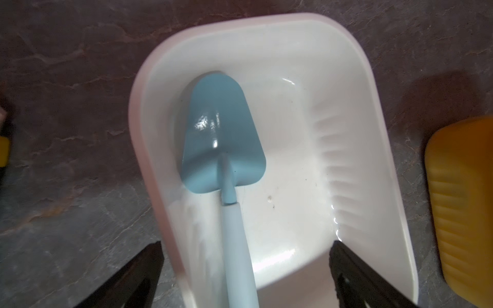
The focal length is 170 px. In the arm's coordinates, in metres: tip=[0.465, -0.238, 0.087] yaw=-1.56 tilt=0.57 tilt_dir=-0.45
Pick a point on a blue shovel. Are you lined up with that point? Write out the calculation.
Blue shovel: at (223, 163)
Spot straight below the gripper: (227, 219)
Offset right in the image ≈ -0.005 m
Offset up in the image ≈ 0.045 m
Image right, in the arm's axes = (cos(yaw), sin(yaw)) = (cos(-1.56), sin(-1.56)) = (0.011, -1.000)
Image up, in the arm's axes = (-sin(yaw), cos(yaw)) = (1.000, 0.011)
Move = offset right · image right + offset up · image up = -0.005 · (0.011, -1.000) + 0.045 · (1.000, 0.011) = (0.045, 0.005) m
New position = tip + move = (0.465, -0.238) + (0.045, 0.005) = (0.510, -0.233) m
Distance to move = √(0.045² + 0.005²) = 0.045 m
Lined up (within 0.02 m)? 0.045 ≥ 0.02, so no
